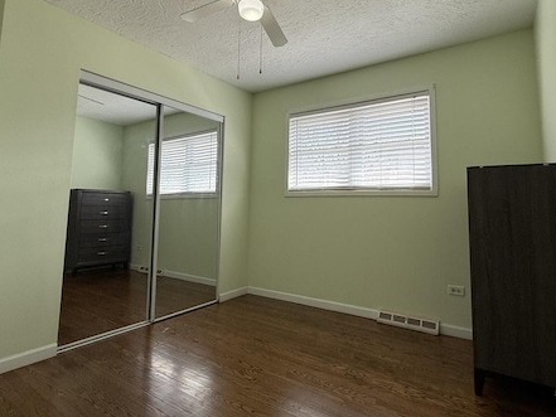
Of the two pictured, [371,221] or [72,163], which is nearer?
[72,163]

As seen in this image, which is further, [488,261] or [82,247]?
[82,247]

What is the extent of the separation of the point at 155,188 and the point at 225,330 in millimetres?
1524

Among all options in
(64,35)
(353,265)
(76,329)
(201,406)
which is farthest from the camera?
(353,265)

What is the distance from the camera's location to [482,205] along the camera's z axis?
213cm

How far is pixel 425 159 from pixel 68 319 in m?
3.53

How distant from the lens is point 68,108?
8.54ft

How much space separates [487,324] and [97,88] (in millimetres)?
3461

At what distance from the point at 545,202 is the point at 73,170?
134 inches

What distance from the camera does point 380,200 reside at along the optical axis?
341 centimetres

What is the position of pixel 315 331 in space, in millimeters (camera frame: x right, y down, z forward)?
(355, 1103, 3149)

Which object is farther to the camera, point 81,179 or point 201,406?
point 81,179

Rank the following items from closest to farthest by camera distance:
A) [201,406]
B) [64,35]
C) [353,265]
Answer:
[201,406], [64,35], [353,265]

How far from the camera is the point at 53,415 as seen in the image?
6.50 ft

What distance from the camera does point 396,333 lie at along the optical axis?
3110 millimetres

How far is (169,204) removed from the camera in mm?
3523

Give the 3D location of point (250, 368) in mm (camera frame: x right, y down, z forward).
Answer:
(-187, 1107, 2478)

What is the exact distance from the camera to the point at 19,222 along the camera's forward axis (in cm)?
242

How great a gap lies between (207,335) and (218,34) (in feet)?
8.78

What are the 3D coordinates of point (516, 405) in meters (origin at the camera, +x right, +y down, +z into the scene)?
(1.40, 1.14, 2.02)

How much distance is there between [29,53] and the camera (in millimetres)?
2368

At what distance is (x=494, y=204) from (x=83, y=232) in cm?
331

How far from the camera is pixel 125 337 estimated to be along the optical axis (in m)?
3.05
